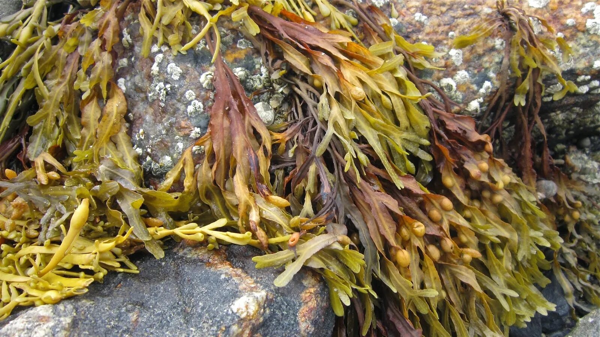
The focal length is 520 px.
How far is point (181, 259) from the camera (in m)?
0.364
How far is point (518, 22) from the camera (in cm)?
46.0
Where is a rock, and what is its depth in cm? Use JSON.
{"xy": [560, 312], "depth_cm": 47.6}
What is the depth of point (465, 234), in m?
0.416
